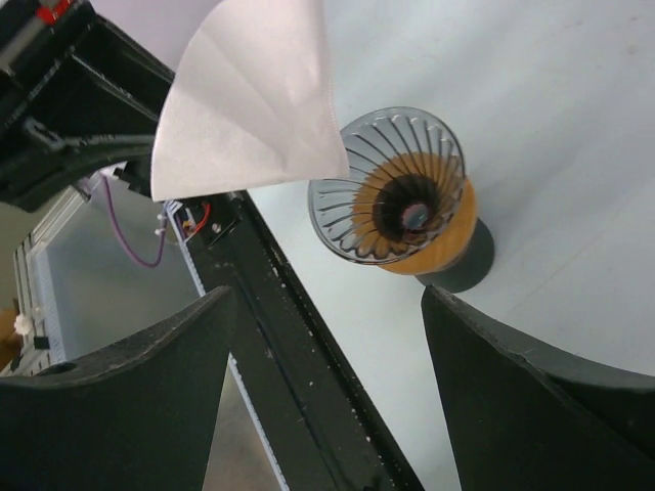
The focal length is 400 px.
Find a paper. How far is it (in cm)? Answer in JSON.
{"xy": [249, 122], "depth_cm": 19.7}
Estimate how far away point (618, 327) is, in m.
0.344
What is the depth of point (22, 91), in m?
0.180
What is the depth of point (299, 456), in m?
0.457
